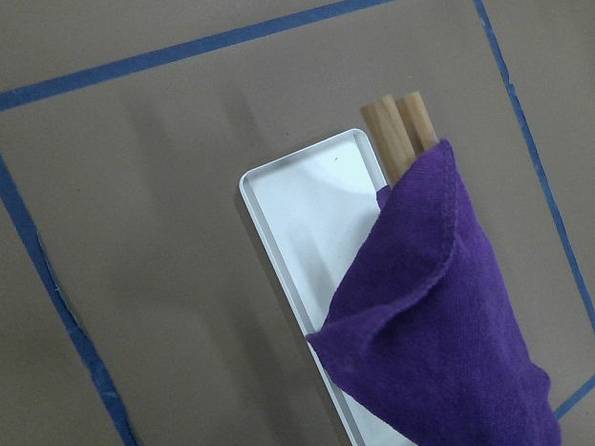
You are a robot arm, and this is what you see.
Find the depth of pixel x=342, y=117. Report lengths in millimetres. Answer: 345 millimetres, roughly.
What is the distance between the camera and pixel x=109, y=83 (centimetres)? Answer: It's 28.3 centimetres away.
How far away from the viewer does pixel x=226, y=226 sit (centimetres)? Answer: It's about 30.5 centimetres away.
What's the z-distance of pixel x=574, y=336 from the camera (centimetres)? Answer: Depth: 42.3 centimetres.
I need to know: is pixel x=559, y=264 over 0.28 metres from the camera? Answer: Yes
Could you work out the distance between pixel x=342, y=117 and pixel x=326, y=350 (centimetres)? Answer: About 20.2 centimetres apart.
